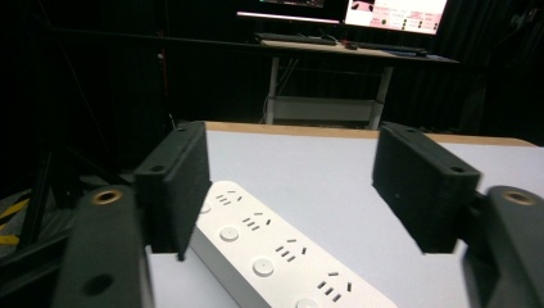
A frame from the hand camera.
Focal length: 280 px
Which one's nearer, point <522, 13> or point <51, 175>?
point <51, 175>
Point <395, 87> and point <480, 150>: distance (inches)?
85.9 inches
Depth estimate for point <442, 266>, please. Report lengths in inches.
10.3 inches
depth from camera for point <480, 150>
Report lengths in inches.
21.9 inches
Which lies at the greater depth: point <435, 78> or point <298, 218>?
point <435, 78>
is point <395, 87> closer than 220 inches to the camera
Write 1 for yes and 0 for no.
1
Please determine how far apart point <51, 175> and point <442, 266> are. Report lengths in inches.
53.6 inches
